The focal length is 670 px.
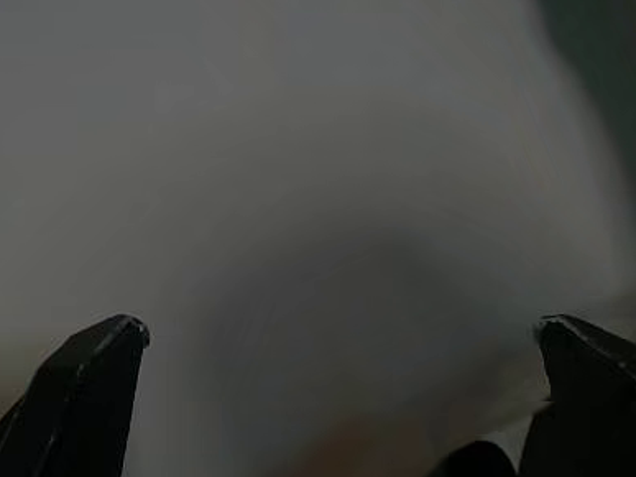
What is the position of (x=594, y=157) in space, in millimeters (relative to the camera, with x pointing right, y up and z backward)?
(94, 28, -233)

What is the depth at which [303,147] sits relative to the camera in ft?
0.691

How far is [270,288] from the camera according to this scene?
7.84 inches

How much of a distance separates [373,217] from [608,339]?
0.391 ft

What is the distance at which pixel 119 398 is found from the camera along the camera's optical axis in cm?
9.4

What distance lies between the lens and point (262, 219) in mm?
203

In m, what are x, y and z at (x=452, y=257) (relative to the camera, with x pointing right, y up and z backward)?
(0.043, -0.006, -0.214)

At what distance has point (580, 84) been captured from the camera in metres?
0.240

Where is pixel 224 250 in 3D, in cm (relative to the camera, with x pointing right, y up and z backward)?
(-2.8, -0.4, -19.8)

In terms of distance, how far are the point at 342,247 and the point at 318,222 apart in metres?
0.011

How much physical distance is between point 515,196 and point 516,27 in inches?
2.58

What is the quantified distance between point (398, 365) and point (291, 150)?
0.074 meters

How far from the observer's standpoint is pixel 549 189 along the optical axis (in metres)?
0.227

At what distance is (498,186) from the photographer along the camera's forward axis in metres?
0.223

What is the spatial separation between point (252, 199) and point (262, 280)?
0.081 ft

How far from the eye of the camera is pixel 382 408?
8.02 inches

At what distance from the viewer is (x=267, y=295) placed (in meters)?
0.198

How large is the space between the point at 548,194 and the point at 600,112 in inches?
1.48
